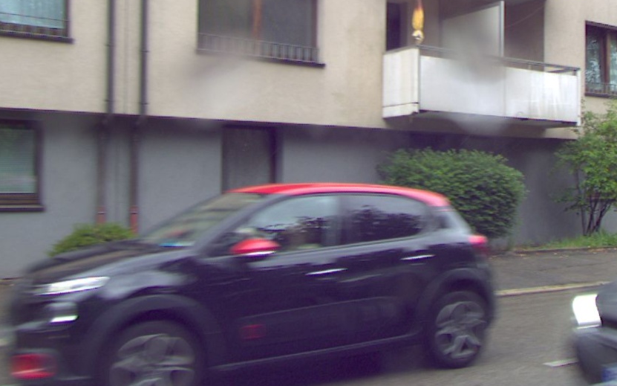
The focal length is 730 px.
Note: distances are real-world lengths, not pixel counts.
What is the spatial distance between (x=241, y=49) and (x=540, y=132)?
7592mm

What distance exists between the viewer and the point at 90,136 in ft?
37.3

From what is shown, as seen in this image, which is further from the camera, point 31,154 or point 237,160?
point 237,160

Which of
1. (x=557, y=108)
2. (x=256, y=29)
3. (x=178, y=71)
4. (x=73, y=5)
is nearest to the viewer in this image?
(x=73, y=5)

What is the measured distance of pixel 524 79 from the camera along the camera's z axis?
14.1 m

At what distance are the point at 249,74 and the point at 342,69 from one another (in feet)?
6.08

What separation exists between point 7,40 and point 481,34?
28.3 ft

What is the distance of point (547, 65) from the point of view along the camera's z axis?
51.9 ft

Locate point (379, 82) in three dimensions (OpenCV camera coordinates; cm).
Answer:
(133, -197, 1352)

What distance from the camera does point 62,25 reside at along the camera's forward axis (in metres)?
10.9

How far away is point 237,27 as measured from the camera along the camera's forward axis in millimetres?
12438

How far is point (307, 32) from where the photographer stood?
1312cm

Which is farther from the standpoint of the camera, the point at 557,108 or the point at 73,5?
the point at 557,108

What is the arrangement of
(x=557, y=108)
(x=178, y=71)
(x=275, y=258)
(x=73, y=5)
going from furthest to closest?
(x=557, y=108)
(x=178, y=71)
(x=73, y=5)
(x=275, y=258)

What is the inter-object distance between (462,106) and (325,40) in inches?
110

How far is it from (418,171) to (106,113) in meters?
5.35

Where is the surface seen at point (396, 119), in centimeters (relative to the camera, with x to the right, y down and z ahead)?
(168, -135, 1377)

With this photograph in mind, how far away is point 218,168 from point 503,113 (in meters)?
5.78

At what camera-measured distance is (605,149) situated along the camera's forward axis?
591 inches

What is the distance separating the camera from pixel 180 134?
12067 millimetres

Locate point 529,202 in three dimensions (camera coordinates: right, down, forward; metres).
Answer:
(4.97, 0.21, 16.21)

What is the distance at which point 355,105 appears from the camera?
1329 centimetres
